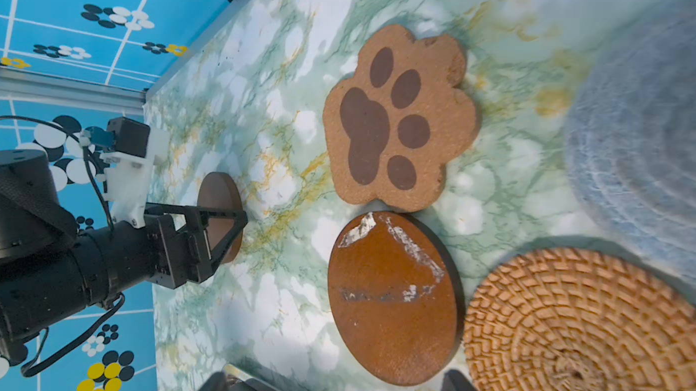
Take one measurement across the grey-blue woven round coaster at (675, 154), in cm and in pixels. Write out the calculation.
Actual size ≈ 9.9 cm
Edge pixels: (676, 3), (676, 274)
Size in pixels = 274 - 3 = 271 px
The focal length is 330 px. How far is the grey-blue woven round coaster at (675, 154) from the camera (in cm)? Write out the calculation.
Distance = focal length × actual size / size in pixels = 330 × 9.9 / 271 = 12.1 cm
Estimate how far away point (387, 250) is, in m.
0.22
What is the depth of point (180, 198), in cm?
53.6
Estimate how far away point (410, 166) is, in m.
0.22
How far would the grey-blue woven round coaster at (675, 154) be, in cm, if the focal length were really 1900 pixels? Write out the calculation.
Distance = focal length × actual size / size in pixels = 1900 × 9.9 / 271 = 69.4 cm
